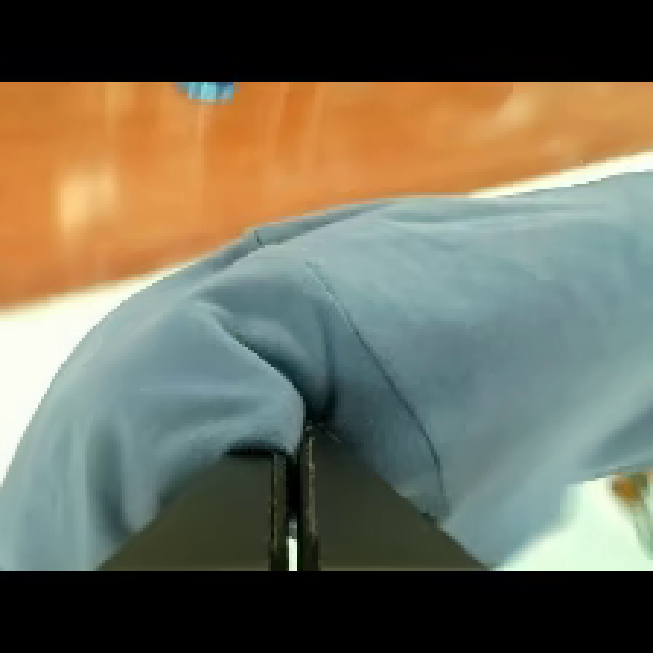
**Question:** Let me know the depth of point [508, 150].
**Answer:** I'd say 40.1 inches.

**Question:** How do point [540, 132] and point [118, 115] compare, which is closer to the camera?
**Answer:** Point [118, 115] is closest.

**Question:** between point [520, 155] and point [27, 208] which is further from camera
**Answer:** Point [520, 155], it's more distant.

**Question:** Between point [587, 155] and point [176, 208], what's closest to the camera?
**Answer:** That would be point [176, 208].

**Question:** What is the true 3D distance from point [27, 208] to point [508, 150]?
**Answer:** approx 26.1 inches

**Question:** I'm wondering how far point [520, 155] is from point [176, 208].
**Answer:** Somewhere around 20.1 inches.

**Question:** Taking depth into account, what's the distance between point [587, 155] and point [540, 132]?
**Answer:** Somewhere around 3.9 inches.

